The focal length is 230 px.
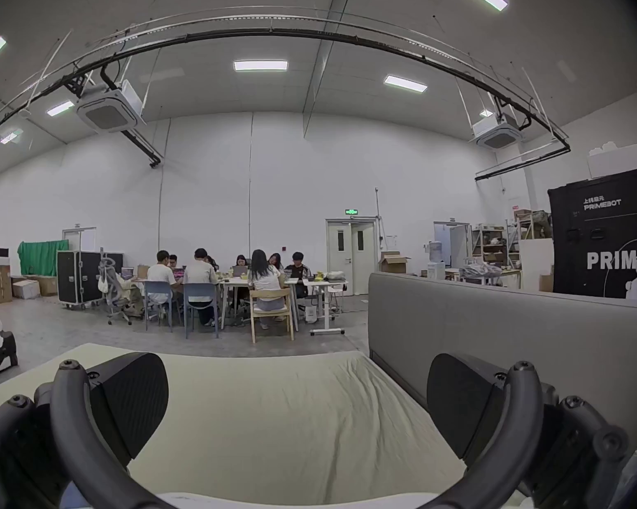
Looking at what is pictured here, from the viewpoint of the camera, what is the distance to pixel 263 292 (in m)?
2.868

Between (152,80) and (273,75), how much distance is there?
3.122 metres

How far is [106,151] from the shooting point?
4860 mm

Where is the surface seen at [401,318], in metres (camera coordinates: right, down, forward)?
(0.380, 0.292, 1.013)

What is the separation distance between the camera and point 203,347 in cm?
257.2

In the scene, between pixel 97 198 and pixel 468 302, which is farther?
pixel 97 198

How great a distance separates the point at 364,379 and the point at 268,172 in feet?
19.507

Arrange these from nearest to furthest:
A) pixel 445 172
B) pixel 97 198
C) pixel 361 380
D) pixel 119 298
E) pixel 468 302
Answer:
1. pixel 468 302
2. pixel 361 380
3. pixel 119 298
4. pixel 97 198
5. pixel 445 172

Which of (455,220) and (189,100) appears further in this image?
(455,220)

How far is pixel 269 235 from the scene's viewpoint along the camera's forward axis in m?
5.991

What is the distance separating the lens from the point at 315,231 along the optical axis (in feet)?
20.561

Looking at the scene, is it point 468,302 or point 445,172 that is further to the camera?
point 445,172

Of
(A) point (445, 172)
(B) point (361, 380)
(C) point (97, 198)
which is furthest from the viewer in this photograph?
(A) point (445, 172)

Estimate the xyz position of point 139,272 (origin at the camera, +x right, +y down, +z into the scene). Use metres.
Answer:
(-3.355, 0.369, 3.542)

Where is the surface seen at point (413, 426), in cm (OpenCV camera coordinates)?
(35.8, 62.0, 65.8)

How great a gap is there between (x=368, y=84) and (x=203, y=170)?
16.598ft

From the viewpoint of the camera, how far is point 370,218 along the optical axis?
6.601 m

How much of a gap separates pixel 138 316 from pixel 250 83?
19.573 ft

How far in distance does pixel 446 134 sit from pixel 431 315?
9.390m

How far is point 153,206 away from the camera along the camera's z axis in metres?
5.299

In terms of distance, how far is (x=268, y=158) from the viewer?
237.91 inches

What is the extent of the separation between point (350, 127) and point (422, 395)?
739.1cm

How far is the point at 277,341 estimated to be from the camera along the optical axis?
3.001 meters
